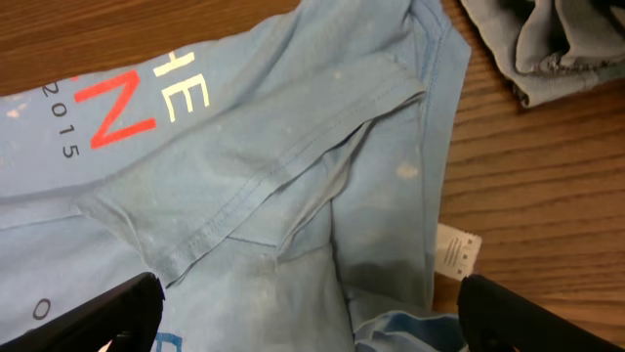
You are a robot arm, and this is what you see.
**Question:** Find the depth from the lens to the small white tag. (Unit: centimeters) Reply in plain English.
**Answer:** The camera sees the small white tag at a depth of 17.4 cm.

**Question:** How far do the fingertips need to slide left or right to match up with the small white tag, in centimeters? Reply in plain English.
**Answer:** The lateral offset of the small white tag from the gripper fingertips is 8.2 cm right.

